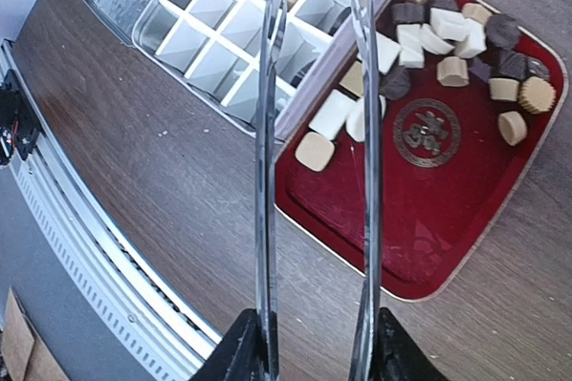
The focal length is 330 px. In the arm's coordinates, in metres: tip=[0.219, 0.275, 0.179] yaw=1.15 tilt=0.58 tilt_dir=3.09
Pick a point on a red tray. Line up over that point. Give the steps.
Red tray: at (441, 208)
Where the gripper would land: (363, 240)
Error right in the picture ≈ 0.064 m
Error up in the picture ≈ 0.023 m
Picture right, in the arm's axes = (cos(yaw), sin(yaw)) = (cos(1.15), sin(1.15)) = (0.408, 0.913)
Picture up, in the arm's axes = (-sin(yaw), cos(yaw)) = (-0.913, 0.408)
Move = error right × picture right + error up × picture up = 0.064 × (0.408, 0.913) + 0.023 × (-0.913, 0.408) = (0.005, 0.068) m
New position = tip + move = (0.219, 0.275) + (0.005, 0.068) = (0.224, 0.343) m
Length of the move = √(0.005² + 0.068²) = 0.068 m
Lined up before moving (within 0.02 m)? 0.068 ≥ 0.02, so no
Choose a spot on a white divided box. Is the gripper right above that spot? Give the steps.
White divided box: at (198, 28)
Where the gripper would land: (363, 240)
Error right in the picture ≈ -0.123 m
Error up in the picture ≈ 0.177 m
Picture right, in the arm's axes = (cos(yaw), sin(yaw)) = (cos(1.15), sin(1.15)) = (0.408, 0.913)
Picture up, in the arm's axes = (-sin(yaw), cos(yaw)) = (-0.913, 0.408)
Move = error right × picture right + error up × picture up = -0.123 × (0.408, 0.913) + 0.177 × (-0.913, 0.408) = (-0.212, -0.040) m
New position = tip + move = (0.219, 0.275) + (-0.212, -0.040) = (0.007, 0.235) m
Length of the move = √((-0.212)² + (-0.040)²) = 0.216 m
Lined up (within 0.02 m)? 0.216 ≥ 0.02, so no
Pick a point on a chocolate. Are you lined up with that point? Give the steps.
Chocolate: at (502, 31)
Where the gripper would land: (363, 240)
Error right in the picture ≈ 0.124 m
Error up in the picture ≈ 0.157 m
Picture right, in the arm's axes = (cos(yaw), sin(yaw)) = (cos(1.15), sin(1.15)) = (0.408, 0.913)
Picture up, in the arm's axes = (-sin(yaw), cos(yaw)) = (-0.913, 0.408)
Move = error right × picture right + error up × picture up = 0.124 × (0.408, 0.913) + 0.157 × (-0.913, 0.408) = (-0.093, 0.177) m
New position = tip + move = (0.219, 0.275) + (-0.093, 0.177) = (0.126, 0.452) m
Length of the move = √((-0.093)² + 0.177²) = 0.200 m
Lined up (within 0.02 m)? 0.200 ≥ 0.02, so no
